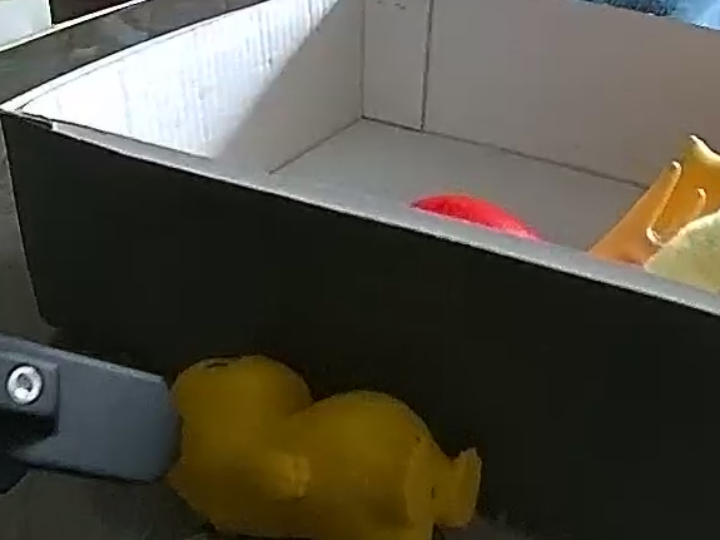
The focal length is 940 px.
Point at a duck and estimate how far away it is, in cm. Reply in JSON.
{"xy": [329, 475], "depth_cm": 17.2}
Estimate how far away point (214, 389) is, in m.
0.195
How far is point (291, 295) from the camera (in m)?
0.202
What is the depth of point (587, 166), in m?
0.347
